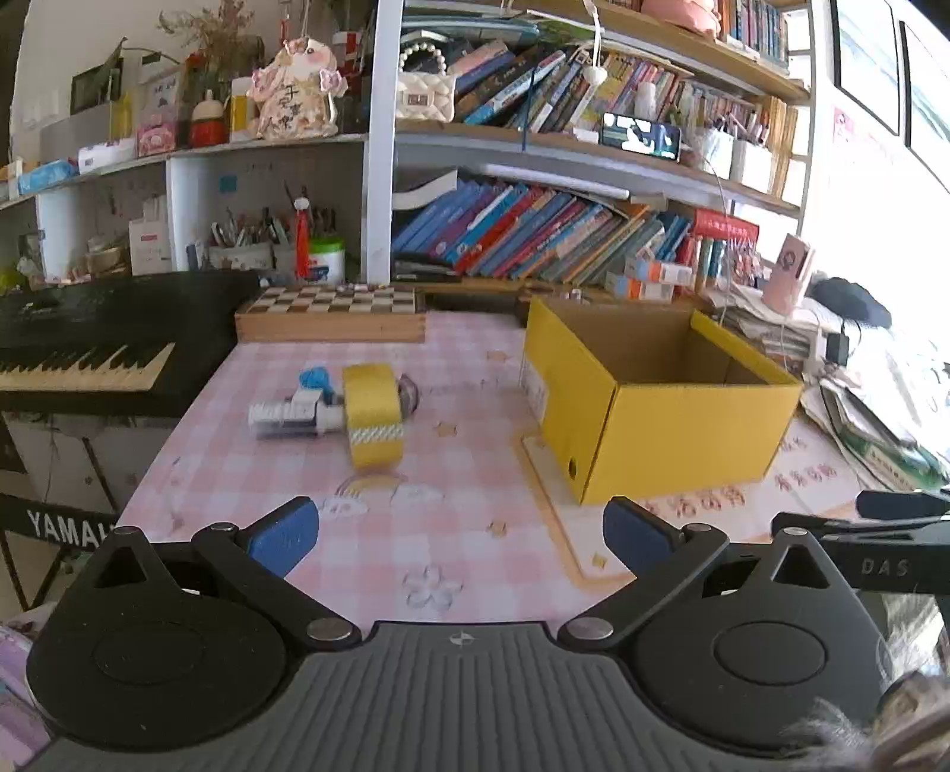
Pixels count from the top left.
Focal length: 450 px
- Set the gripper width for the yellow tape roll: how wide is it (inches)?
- 1.7 in
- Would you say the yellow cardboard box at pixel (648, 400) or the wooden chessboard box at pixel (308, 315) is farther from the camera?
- the wooden chessboard box
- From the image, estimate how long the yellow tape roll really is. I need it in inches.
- 3.4 in
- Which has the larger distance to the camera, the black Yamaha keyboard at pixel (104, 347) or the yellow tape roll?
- the black Yamaha keyboard
